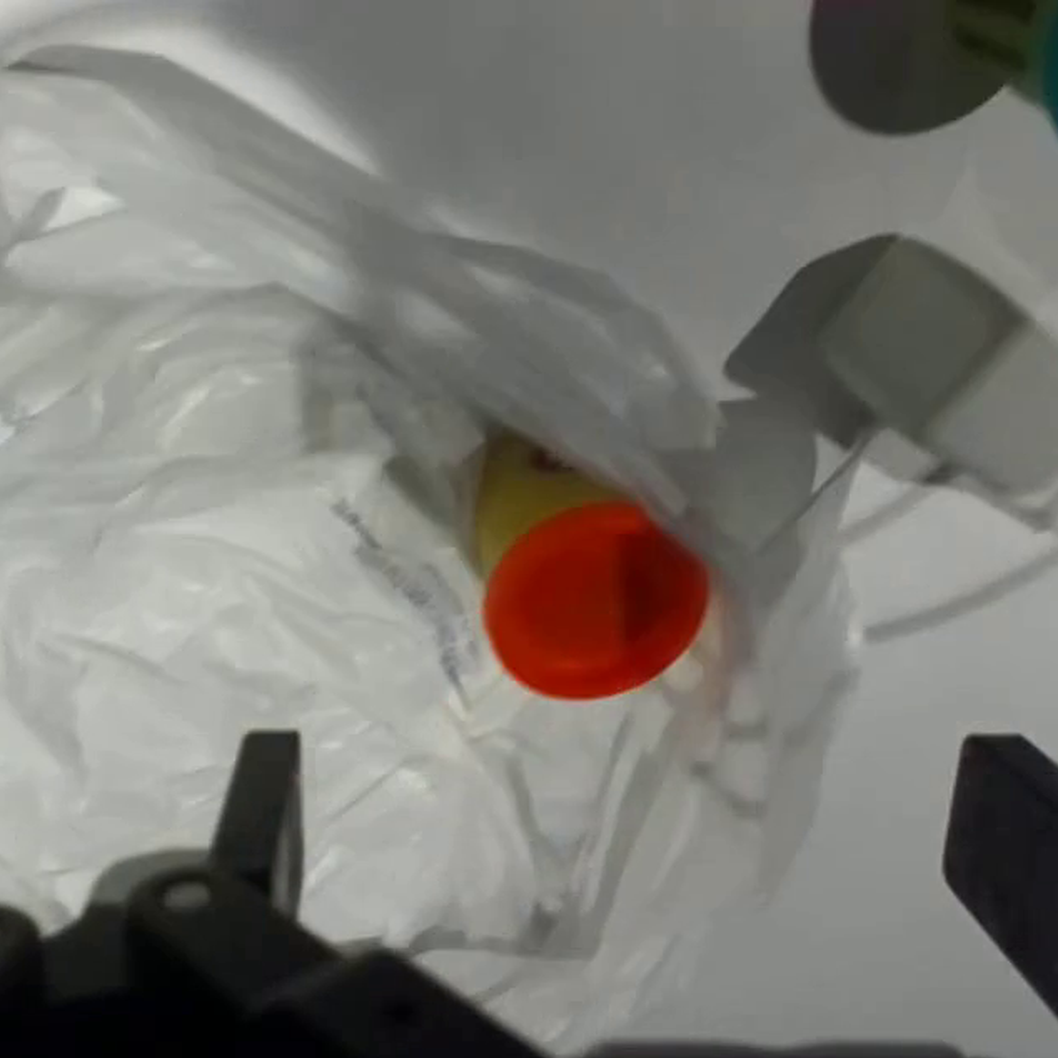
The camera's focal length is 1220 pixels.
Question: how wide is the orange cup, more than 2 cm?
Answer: Yes.

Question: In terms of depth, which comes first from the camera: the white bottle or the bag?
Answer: The white bottle.

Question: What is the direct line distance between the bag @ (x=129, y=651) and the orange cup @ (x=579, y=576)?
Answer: 12.2 cm.

